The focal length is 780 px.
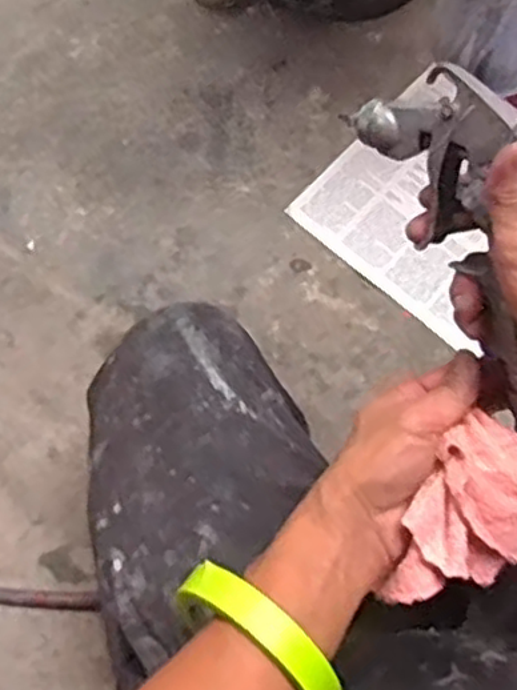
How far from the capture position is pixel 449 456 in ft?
1.486

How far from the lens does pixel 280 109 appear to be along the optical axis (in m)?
0.976

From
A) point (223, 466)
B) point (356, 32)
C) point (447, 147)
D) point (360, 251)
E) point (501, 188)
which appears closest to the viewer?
point (501, 188)

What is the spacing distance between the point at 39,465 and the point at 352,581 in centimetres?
47.3

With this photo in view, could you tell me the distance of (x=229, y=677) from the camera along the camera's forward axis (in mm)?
399

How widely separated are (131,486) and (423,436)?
20.9cm

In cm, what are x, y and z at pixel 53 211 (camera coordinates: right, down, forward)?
(-24.0, -15.6, 88.1)

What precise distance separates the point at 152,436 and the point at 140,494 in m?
0.040

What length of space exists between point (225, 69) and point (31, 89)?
0.257m

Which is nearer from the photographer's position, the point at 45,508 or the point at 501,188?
the point at 501,188

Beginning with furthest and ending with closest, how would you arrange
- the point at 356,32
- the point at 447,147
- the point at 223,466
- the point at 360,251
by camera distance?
1. the point at 356,32
2. the point at 360,251
3. the point at 223,466
4. the point at 447,147

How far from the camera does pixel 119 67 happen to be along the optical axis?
966mm

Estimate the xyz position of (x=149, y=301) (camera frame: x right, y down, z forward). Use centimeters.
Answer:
(-12.2, -4.9, 86.3)

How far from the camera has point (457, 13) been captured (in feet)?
1.396

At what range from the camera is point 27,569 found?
796 millimetres

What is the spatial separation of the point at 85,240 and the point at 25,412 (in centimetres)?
20.3

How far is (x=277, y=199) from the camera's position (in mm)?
929

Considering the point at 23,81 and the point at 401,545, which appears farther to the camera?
the point at 23,81

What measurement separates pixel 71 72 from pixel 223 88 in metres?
0.199

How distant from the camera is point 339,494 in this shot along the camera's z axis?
0.454m

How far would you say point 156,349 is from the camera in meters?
0.590

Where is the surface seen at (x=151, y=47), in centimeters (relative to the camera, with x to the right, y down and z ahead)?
(-14.1, -39.6, 98.3)
